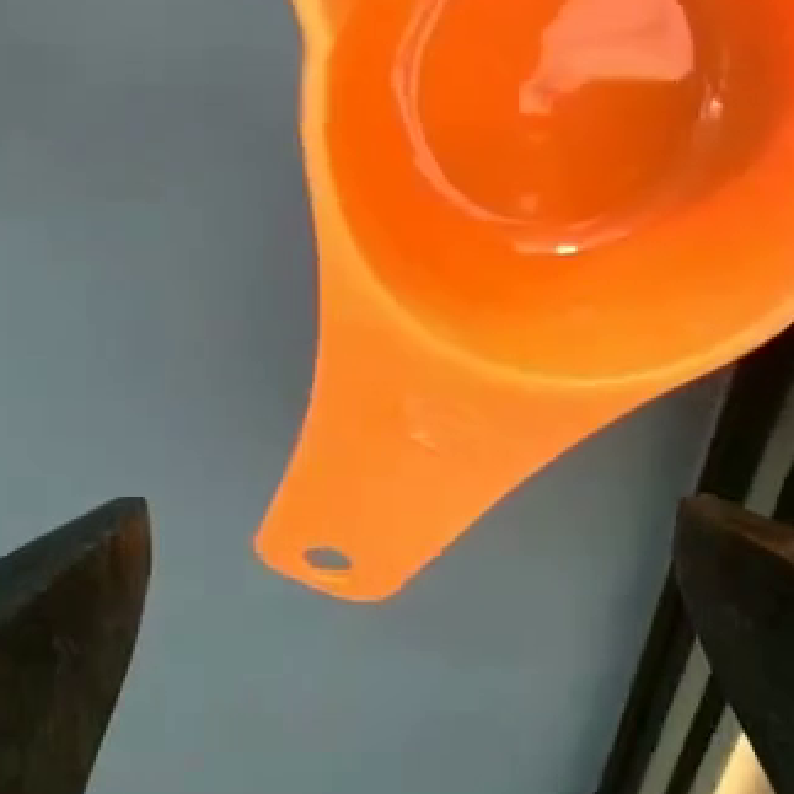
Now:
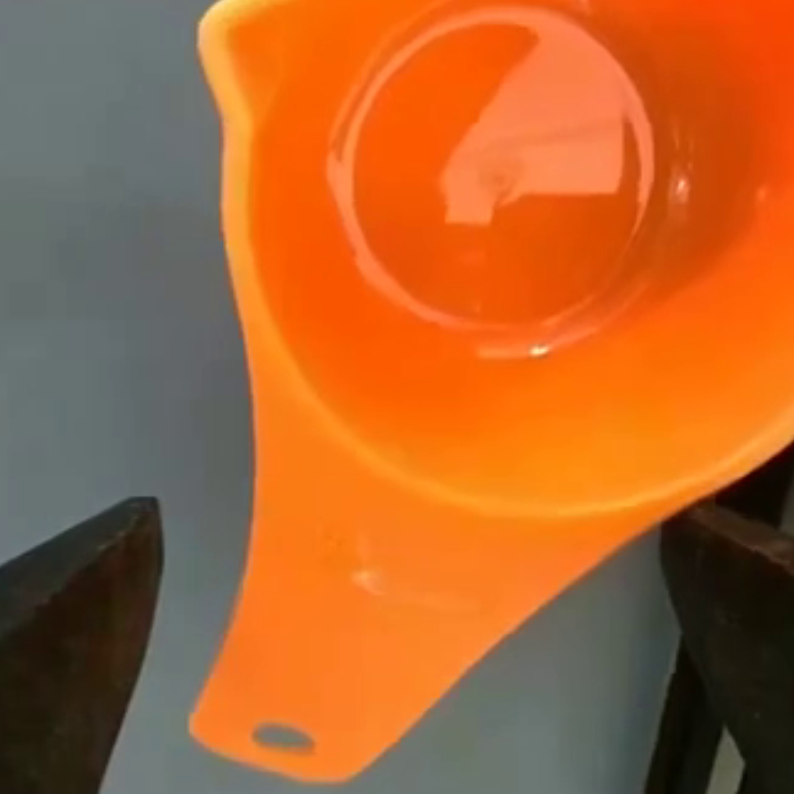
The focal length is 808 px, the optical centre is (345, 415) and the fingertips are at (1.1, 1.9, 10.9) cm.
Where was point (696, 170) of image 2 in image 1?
[727, 91]
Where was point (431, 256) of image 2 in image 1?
[486, 161]
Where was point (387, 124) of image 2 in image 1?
[451, 37]
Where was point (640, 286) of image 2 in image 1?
[662, 193]
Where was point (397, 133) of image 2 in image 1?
[460, 47]
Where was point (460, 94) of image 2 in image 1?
[511, 10]
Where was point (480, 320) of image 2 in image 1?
[524, 219]
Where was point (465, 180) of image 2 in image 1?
[522, 89]
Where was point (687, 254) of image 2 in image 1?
[708, 171]
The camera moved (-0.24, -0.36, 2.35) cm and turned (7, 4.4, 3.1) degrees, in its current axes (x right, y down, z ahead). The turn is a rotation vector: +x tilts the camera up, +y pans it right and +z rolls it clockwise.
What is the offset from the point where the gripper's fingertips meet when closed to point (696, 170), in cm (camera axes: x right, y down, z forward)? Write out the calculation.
Same point in image 1: (727, 91)
Lens distortion: small
With the camera's turn undone = (727, 91) rotated by (-7, -4.4, -3.1) degrees = (626, 192)
Shift in x = 626 - 696 = -70 px
Pixels from centre = 626 - 345 = 281 px
Depth = (focal length * move right - pixels from centre * move ahead) / shift = (808 * (-0.24) - 281 * 2.35) / (-70) = (-193.92 - 660.35) / (-70) = -854.27 / (-70) = 12.2 cm
Right of the camera = (x - centre x) * depth / focal length = (696 - 345) * 12.2 / 808 = 5.3 cm
Down from the camera = (y - centre y) * depth / focal length = (170 - 415) * 12.2 / 808 = -3.7 cm
From the fingertips = (right, down, depth) - fingertips = (5.3, -3.7, 12.2) - (1.1, 1.9, 10.9) = (4.2, -5.6, 1.3) cm
Would closing now pinch that exact spot? no
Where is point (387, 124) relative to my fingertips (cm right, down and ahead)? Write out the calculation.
Same point in image 1: (451, 37)
Lens distortion: small
With the camera's turn undone = (451, 37) rotated by (-7, -4.4, -3.1) degrees = (368, 150)
Shift in y = 150 - 124 = 26 px
Pixels from centre = 150 - 415 = -265 px
Depth = (focal length * move down - pixels from centre * move ahead) / shift = (808 * (-0.36) - (-265) * 2.35) / 26 = (-290.88 - (-622.75)) / 26 = 331.87 / 26 = 12.8 cm
Right of the camera = (x - centre x) * depth / focal length = (387 - 345) * 12.8 / 808 = 0.7 cm
Down from the camera = (y - centre y) * depth / focal length = (124 - 415) * 12.8 / 808 = -4.6 cm
From the fingertips = (right, down, depth) - fingertips = (0.7, -4.6, 12.8) - (1.1, 1.9, 10.9) = (-0.4, -6.5, 1.9) cm
Would closing now pinch that exact spot? no
